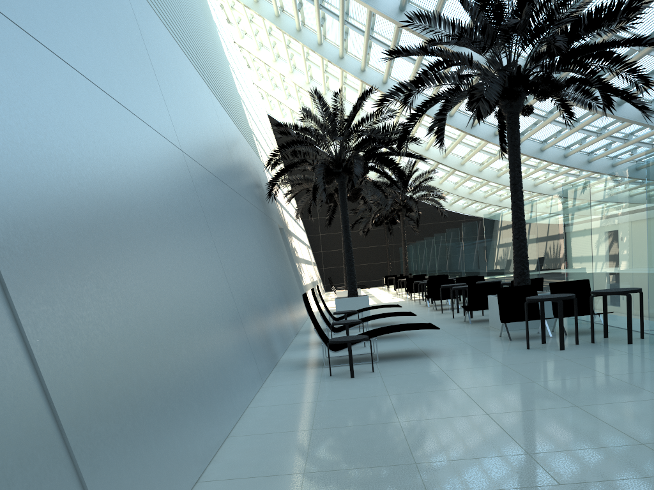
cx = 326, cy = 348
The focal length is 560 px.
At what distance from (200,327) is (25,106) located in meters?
2.60

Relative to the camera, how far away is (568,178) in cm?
2633

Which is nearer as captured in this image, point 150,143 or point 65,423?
point 65,423

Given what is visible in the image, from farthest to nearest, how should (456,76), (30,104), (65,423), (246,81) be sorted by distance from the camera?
(246,81)
(456,76)
(30,104)
(65,423)

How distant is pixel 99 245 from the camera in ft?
12.3

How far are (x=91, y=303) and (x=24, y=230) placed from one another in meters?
0.60

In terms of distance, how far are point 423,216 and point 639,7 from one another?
106 feet

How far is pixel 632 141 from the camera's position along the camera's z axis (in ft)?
60.7

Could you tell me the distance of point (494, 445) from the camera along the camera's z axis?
430 cm

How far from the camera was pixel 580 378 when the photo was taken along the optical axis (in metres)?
6.25

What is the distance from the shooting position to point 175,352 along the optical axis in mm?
4567

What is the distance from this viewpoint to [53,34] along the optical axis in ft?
13.6

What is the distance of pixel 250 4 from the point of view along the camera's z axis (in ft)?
69.9

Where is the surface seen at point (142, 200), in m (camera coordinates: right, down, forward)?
(-1.65, -1.32, 4.98)

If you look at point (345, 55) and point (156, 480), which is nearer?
point (156, 480)

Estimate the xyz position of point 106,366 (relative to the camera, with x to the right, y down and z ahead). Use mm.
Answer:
(-1306, 107, 3305)

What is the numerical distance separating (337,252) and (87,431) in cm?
3893

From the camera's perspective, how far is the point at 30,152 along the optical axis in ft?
10.5

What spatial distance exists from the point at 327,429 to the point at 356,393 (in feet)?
4.69

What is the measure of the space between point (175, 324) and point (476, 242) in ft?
51.6

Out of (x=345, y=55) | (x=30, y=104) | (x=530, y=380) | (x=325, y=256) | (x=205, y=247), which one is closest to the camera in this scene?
(x=30, y=104)

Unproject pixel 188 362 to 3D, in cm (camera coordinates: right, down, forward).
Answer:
(-120, 12, 482)

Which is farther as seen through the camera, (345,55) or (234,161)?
(345,55)
